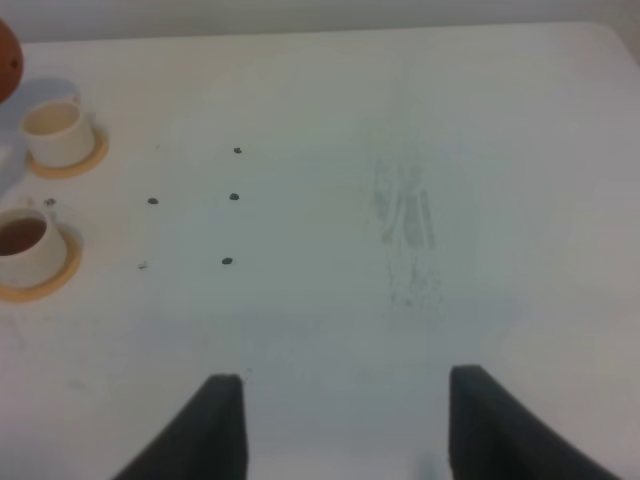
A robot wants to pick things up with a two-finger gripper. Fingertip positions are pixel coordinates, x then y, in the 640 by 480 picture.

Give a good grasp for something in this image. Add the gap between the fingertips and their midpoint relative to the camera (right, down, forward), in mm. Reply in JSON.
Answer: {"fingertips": [[17, 158], [105, 130]], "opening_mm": 75, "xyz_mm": [-222, -87, 529]}

